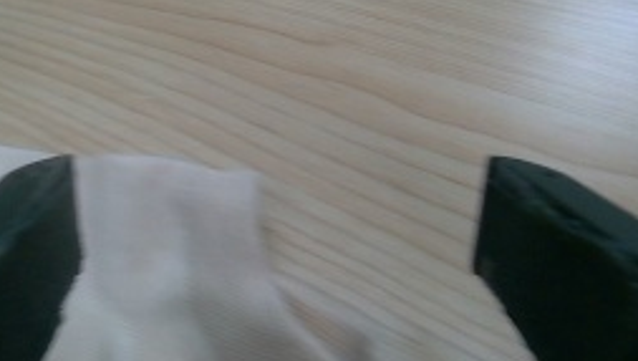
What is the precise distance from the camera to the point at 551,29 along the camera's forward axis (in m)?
0.195

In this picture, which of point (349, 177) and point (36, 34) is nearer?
point (349, 177)

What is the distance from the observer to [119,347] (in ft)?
0.418

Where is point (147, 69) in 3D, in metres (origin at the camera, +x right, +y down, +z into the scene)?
(-0.060, -0.039, 0.184)

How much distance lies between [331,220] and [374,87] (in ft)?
0.171

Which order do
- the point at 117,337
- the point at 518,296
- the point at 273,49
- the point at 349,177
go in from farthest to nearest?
the point at 273,49 > the point at 349,177 > the point at 117,337 > the point at 518,296

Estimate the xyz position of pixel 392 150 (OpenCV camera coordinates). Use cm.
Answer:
(2.0, -0.9, 16.5)

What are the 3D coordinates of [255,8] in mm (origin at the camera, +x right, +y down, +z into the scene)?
(-24, -64, 202)

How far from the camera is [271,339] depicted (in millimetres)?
129

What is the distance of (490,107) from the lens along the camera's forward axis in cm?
17.4

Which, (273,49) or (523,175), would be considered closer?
(523,175)

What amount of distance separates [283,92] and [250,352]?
0.279 ft

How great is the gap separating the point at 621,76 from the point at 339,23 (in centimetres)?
8.9

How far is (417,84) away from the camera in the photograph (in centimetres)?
18.0

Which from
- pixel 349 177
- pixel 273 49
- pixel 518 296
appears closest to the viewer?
pixel 518 296

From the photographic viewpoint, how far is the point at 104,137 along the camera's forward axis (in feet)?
0.544

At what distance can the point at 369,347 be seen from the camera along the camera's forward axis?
131 mm

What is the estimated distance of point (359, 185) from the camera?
15.7 cm

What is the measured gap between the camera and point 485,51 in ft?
0.619

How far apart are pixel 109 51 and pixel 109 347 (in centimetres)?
11.0

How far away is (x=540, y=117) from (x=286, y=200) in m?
0.080

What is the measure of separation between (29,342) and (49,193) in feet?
0.070
